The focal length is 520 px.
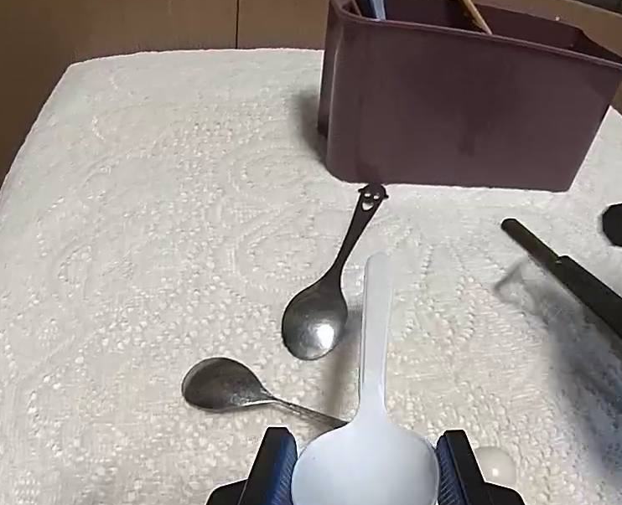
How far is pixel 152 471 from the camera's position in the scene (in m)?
0.173

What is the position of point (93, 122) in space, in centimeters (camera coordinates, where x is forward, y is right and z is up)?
(35.4, -16.3, 9.9)

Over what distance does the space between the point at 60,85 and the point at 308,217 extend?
286mm

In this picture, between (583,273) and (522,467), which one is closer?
(522,467)

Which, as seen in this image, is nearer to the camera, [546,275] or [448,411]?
[448,411]

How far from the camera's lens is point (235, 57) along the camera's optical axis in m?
0.455

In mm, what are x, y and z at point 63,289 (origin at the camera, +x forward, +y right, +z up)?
(235, -124, -16)

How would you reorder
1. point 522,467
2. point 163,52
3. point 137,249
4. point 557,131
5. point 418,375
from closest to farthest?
point 522,467, point 418,375, point 137,249, point 557,131, point 163,52

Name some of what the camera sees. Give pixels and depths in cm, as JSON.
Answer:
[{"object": "black handle", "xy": [596, 301], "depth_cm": 25.1}, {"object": "white plastic spoon", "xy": [367, 452], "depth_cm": 12.5}, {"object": "maroon utensil caddy", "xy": [466, 109], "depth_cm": 28.3}, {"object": "white textured cloth", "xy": [126, 260], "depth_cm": 25.3}]

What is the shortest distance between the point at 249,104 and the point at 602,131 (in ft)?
1.067

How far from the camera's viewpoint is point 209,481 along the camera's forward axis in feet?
0.566

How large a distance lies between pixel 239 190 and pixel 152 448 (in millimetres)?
165

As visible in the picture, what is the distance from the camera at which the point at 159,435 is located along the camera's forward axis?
18.5 centimetres

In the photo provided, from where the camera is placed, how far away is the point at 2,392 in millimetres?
190

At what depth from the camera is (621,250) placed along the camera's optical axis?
0.293 metres

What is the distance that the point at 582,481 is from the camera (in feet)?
0.579

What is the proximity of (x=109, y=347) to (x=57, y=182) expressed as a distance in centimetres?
14.1

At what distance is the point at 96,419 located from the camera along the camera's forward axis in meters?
0.187
